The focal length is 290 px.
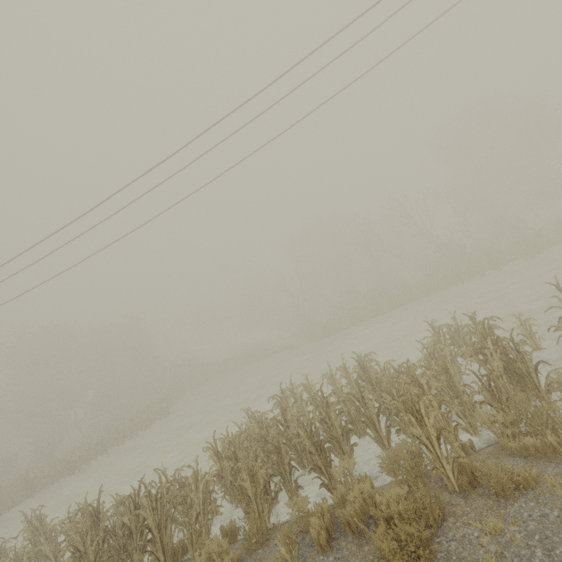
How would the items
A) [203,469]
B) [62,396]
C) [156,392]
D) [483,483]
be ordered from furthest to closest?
1. [156,392]
2. [62,396]
3. [203,469]
4. [483,483]

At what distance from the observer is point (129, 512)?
7249mm

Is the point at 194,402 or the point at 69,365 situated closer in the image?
the point at 194,402

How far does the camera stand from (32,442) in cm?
3438

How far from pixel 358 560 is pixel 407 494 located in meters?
1.38

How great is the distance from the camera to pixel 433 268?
3014 centimetres

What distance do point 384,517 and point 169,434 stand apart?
20.9m

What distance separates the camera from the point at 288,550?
15.0 feet

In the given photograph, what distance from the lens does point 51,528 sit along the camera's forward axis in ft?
30.4

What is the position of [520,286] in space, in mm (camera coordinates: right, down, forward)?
(13370, 334, 15871)

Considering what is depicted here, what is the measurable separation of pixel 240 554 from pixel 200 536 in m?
1.46

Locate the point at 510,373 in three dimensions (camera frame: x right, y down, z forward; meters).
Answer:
(5.01, 2.02, 6.20)

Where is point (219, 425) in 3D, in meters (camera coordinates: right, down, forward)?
(-3.77, 8.93, 17.68)

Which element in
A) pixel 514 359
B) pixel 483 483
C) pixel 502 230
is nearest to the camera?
pixel 483 483

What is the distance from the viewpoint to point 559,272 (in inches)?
590

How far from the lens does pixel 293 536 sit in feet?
15.3

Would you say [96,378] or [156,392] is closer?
[96,378]
